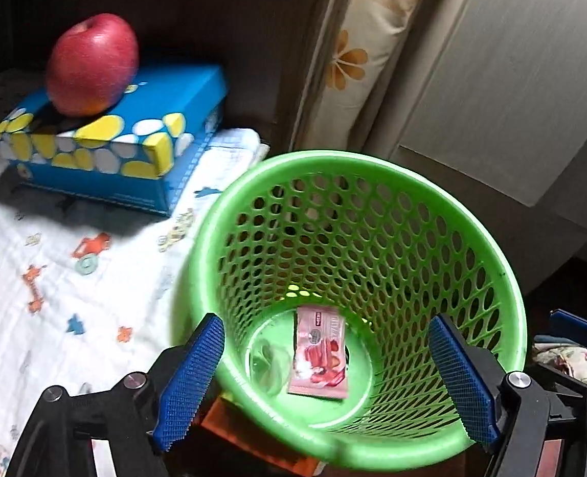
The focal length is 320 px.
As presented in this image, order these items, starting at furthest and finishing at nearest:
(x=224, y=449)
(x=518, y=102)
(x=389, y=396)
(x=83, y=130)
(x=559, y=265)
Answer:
(x=559, y=265)
(x=224, y=449)
(x=518, y=102)
(x=389, y=396)
(x=83, y=130)

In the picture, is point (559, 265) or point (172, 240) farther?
point (559, 265)

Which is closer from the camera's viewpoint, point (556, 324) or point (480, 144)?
point (556, 324)

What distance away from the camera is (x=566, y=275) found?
3.803ft

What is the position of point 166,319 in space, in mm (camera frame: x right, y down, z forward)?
(-92, 58, 209)

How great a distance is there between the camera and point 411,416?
0.800 ft

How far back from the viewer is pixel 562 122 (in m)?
0.406

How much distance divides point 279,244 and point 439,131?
402mm

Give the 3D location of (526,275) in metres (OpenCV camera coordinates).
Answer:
(0.710, 0.117, 0.767)

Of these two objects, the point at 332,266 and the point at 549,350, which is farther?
the point at 549,350

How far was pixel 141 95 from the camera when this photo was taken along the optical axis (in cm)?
23.9

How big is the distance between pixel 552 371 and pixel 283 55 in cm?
34.4

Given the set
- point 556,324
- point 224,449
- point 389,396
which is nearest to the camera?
point 556,324

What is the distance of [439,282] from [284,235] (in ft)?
0.581

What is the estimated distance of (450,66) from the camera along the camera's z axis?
426mm

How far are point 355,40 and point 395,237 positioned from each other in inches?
16.30

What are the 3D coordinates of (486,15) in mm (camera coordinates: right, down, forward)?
(295, -358, 335)

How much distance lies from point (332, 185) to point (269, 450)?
382mm

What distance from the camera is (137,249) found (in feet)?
0.801

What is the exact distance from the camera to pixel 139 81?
0.256m

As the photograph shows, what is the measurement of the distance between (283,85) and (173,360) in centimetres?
30.5

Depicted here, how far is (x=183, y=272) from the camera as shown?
0.759 feet
